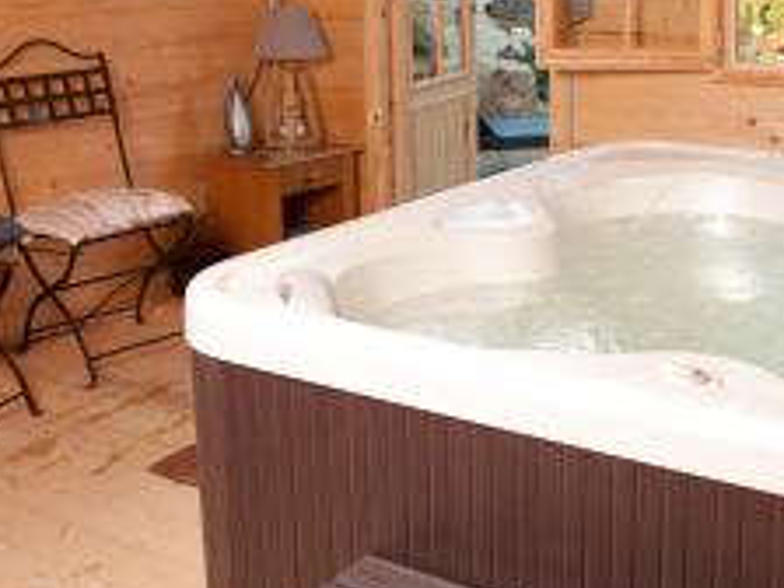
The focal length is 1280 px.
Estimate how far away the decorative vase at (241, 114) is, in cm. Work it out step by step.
Edges: (234, 76), (243, 153)
True size: about 26.0 cm
Size in pixels = sqrt((243 - 234)^2 + (153 - 76)^2) = 78 px
Distance = focal length * true size / size in pixels = 1280 * 26.0 / 78 = 426.7 cm
